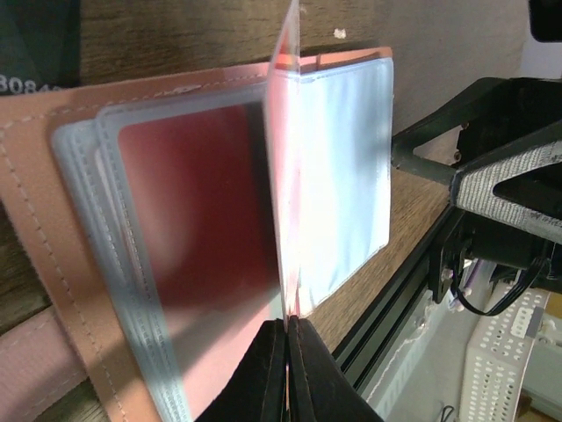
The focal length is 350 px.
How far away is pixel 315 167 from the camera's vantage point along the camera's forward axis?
0.437ft

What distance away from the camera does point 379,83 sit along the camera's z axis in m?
0.152

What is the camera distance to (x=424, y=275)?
297 mm

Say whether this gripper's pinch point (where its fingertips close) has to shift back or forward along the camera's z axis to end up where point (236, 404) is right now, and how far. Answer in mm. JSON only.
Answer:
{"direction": "back", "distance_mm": 41}

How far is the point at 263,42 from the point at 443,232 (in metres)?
0.251

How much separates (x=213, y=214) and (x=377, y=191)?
3.96 inches

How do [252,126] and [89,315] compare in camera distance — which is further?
[252,126]

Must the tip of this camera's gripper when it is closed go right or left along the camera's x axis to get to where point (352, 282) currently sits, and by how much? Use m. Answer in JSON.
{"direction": "right", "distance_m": 0.038}

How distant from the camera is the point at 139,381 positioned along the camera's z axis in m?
0.093

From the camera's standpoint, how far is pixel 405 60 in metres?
0.191

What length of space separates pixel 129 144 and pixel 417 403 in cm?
40.8

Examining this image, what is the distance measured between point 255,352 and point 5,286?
51mm

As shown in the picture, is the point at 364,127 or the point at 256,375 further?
the point at 364,127

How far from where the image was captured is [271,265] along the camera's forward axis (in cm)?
12.6

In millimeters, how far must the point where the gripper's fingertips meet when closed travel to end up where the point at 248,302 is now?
29

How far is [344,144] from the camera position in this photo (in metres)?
0.143

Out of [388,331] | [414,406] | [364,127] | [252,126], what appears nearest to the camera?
[252,126]

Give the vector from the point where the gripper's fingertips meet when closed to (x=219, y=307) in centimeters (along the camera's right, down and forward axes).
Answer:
(-2.1, -0.5, 1.5)

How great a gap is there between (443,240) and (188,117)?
26.5 centimetres

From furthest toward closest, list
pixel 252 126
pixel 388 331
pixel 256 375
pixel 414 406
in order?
1. pixel 414 406
2. pixel 388 331
3. pixel 252 126
4. pixel 256 375

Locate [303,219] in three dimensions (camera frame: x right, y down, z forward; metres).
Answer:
(0.007, 0.002, 0.134)

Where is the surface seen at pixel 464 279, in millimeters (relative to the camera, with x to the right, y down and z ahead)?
(207, 75, 394)

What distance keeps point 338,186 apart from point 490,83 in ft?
0.379

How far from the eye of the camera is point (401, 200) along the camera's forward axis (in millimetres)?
229

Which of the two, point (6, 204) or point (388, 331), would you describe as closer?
point (6, 204)

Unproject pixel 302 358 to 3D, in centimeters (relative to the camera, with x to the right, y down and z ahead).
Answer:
(0.4, 2.9, 6.9)

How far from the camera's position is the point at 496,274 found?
64.0 cm
